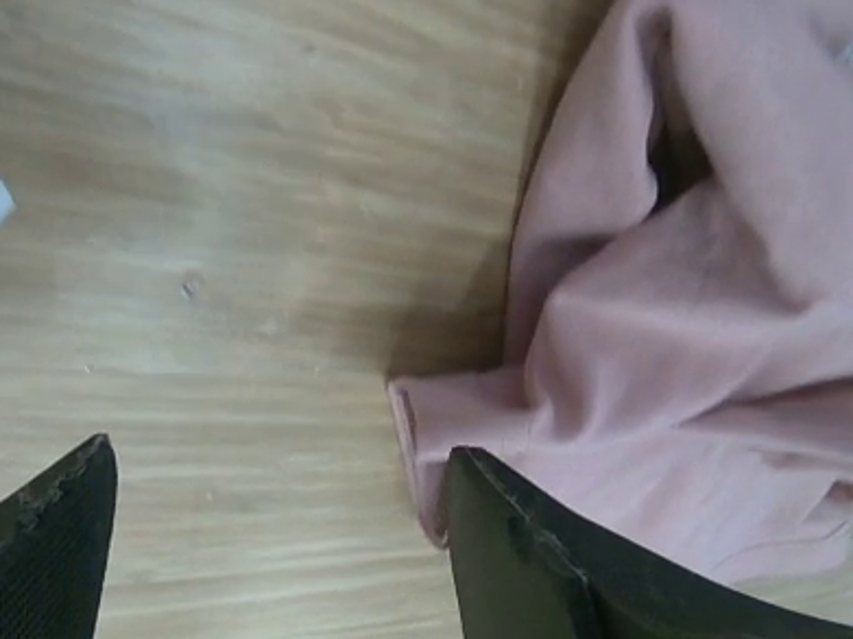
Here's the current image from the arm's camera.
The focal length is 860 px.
How far is the pink cloth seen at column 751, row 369 from my fingertips in millimeters? Return JSON.
Answer:
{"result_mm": 156}
